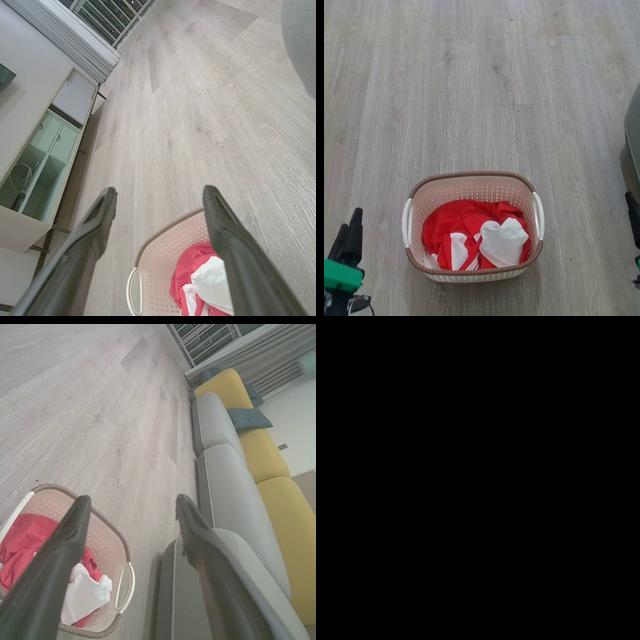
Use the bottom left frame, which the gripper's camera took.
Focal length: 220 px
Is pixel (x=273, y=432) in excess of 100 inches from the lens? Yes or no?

Yes

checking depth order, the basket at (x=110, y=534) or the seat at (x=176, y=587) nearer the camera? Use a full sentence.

Of the seat at (x=176, y=587) and the basket at (x=110, y=534), the one nearer the lens is the basket.

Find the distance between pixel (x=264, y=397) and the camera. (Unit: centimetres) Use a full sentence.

Pixel (x=264, y=397) sits 377.5 centimetres from the camera.

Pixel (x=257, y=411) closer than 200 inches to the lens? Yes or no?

Yes

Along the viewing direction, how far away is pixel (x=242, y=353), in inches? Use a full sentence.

The camera sees pixel (x=242, y=353) at a depth of 137.2 inches.

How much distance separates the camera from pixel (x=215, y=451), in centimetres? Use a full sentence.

The camera sees pixel (x=215, y=451) at a depth of 188.8 centimetres.

